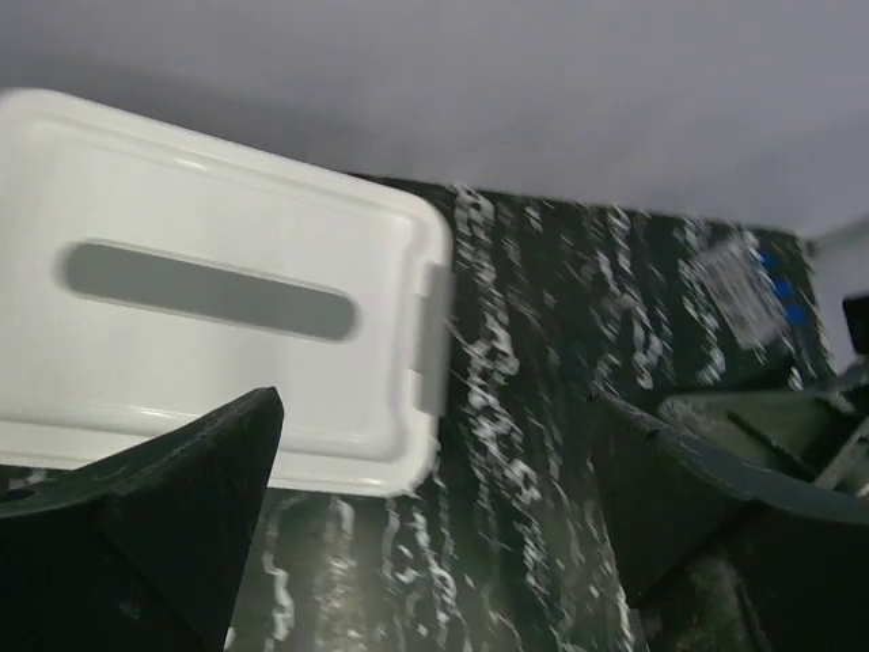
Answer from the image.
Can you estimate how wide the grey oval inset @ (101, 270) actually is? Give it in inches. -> 1.2
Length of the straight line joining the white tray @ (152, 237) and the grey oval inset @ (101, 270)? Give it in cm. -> 3.4
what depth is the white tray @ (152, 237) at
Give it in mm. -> 312
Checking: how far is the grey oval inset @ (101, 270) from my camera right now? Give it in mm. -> 297
